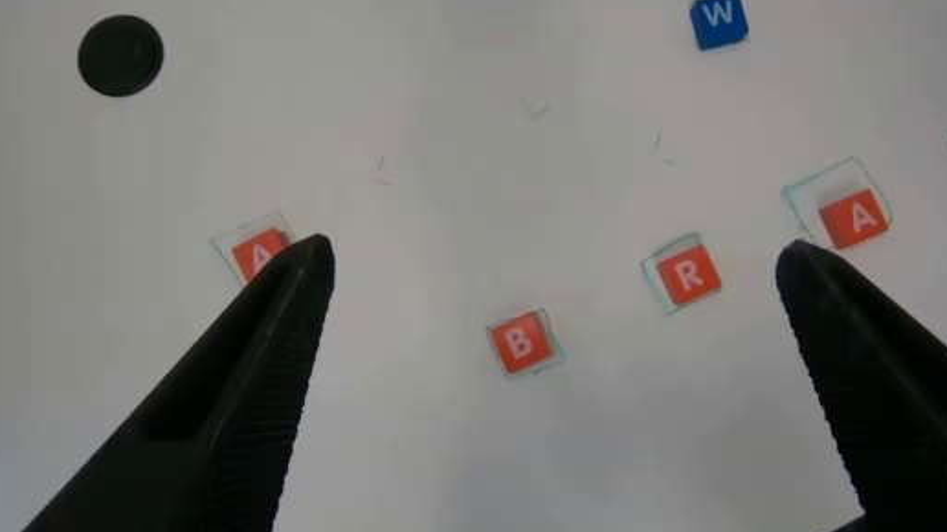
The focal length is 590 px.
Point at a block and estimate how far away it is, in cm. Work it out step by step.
Position in the image: (718, 11)
Edges: (695, 26), (745, 14)
Size in pixels = √((745 − 695)² + (26 − 14)²) = 51 px
Actual size ≈ 3.4 cm
Distance from the camera = focal length × actual size / size in pixels = 590 × 3.4 / 51 = 39.3 cm
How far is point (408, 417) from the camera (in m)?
0.376
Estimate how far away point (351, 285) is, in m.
0.385
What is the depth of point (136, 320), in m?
0.383
